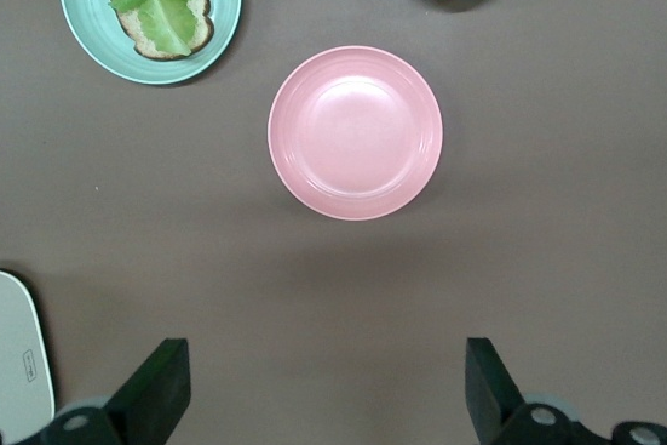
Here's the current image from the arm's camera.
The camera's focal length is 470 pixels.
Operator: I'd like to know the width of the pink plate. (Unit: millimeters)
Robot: roughly 197 millimeters
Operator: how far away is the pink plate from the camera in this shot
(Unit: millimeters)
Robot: I'd estimate 551 millimeters.
